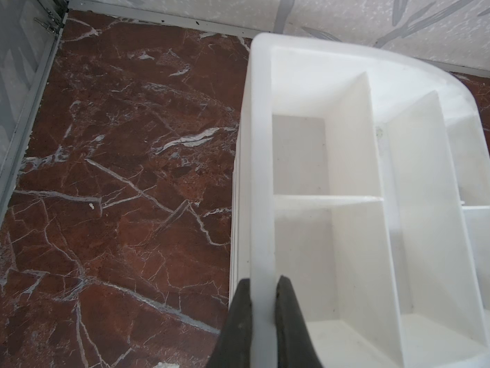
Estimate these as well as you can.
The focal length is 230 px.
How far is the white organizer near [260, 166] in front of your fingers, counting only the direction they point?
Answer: 1.8 cm.
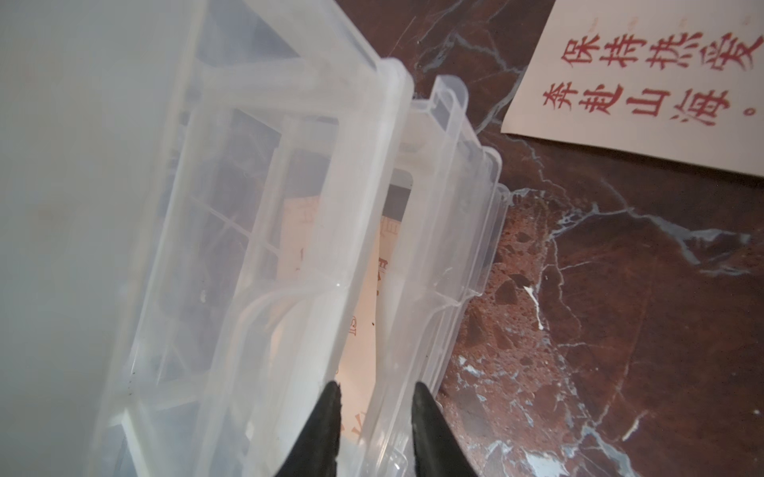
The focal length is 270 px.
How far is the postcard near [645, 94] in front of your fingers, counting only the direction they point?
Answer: 11.7 cm.
